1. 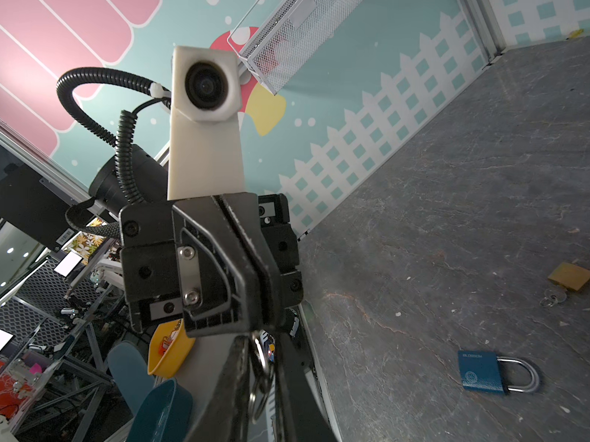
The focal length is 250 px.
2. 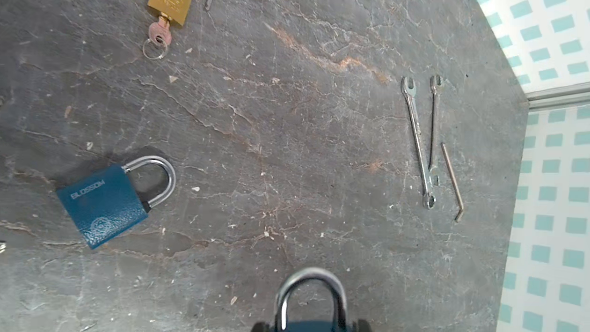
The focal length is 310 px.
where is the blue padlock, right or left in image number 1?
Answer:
right
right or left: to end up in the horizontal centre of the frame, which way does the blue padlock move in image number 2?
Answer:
right
